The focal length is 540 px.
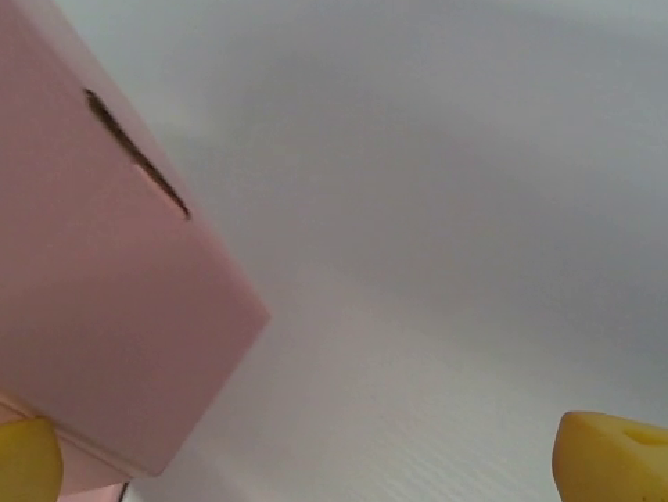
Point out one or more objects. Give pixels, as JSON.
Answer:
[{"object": "pink panel", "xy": [20, 223]}]

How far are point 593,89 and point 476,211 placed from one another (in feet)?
0.292

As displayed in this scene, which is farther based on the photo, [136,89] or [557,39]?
[136,89]

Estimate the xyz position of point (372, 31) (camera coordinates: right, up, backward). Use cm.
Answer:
(2.3, 13.6, -33.3)

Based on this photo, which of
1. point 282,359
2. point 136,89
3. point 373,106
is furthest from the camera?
point 136,89

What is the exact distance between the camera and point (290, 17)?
355 mm

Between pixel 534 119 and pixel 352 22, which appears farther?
pixel 352 22

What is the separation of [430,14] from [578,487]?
29.8 cm

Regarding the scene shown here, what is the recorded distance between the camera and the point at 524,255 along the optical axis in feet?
0.851

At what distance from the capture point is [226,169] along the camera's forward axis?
1.056 feet

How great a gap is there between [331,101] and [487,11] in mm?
104

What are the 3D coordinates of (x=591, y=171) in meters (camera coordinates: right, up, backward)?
(0.123, 0.039, -0.266)

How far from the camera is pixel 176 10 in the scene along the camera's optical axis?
0.388 m

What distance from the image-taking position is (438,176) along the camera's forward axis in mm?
285

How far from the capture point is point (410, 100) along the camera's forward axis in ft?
1.008

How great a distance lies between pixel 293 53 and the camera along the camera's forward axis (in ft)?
1.125

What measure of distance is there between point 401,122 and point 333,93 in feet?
0.159

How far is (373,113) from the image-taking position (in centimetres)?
31.0
